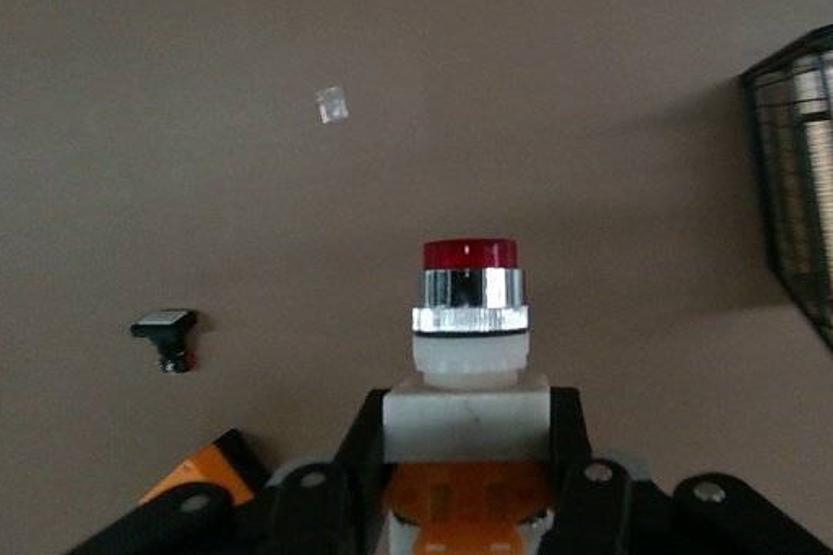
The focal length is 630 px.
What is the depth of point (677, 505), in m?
0.108
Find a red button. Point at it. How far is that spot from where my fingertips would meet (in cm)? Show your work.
Where the fingertips would meet: at (473, 423), depth: about 16.4 cm
Red button: at (466, 252), depth: about 14.8 cm
Forward = object depth - fingertip depth = 14.8 - 16.4 = -1.6 cm
Right of the fingertips: about -0.1 cm
Down from the fingertips: about -4.7 cm
Total distance = sqrt(forward^2 + right^2 + down^2) = sqrt((-1.6)^2 + (-0.1)^2 + (-4.7)^2) = 5.0 cm
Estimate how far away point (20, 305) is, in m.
0.683
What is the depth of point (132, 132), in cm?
62.4
